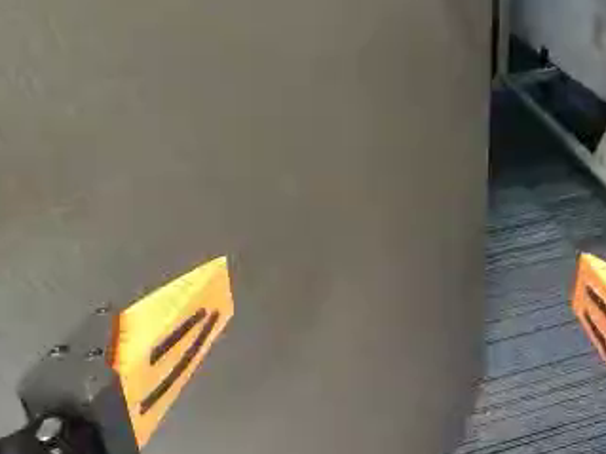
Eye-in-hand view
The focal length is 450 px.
* **the surface at (603, 394) distance to camera (m):** 0.89
* **measured depth of the surface at (567, 78) (m):** 1.75
* **closer one (the surface at (582, 120), the surface at (496, 217)):** surface at (496, 217)
* **the surface at (183, 348) depth (m):** 0.17
* **distance camera to the surface at (86, 430) (m):** 0.13
* **Euclidean distance the surface at (567, 78) to the surface at (603, 394) (m):** 1.41
